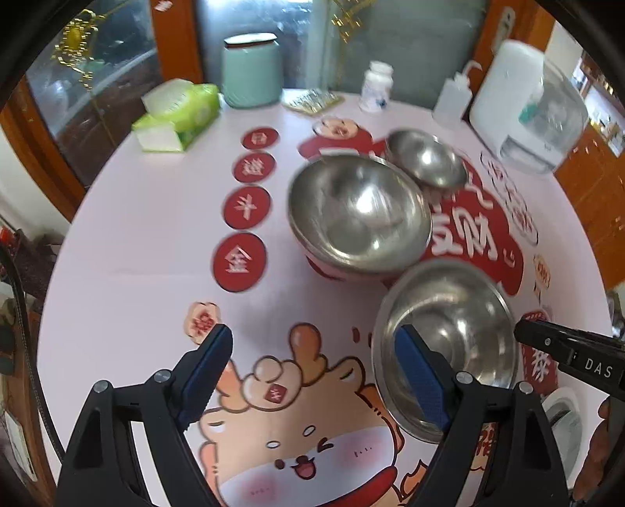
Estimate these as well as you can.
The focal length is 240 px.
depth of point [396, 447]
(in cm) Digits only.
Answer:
15.6
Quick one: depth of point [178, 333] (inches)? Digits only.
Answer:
7.4
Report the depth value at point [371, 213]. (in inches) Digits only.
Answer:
8.4
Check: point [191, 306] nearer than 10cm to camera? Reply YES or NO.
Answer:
NO.
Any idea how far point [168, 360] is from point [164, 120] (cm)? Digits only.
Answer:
31.3
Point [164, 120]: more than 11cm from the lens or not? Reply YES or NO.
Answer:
YES.
